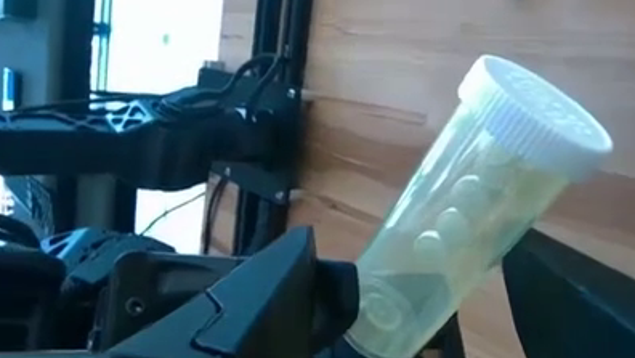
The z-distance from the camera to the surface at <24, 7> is 80.9 centimeters.
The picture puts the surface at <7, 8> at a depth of 80.7 centimeters.
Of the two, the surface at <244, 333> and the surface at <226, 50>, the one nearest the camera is the surface at <244, 333>.
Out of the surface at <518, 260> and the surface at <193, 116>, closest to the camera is the surface at <518, 260>.
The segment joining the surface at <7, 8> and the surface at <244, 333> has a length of 91.2 centimeters.
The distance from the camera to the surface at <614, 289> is 7.1 centimeters.
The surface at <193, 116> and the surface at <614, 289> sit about 47.8 centimeters from each other.
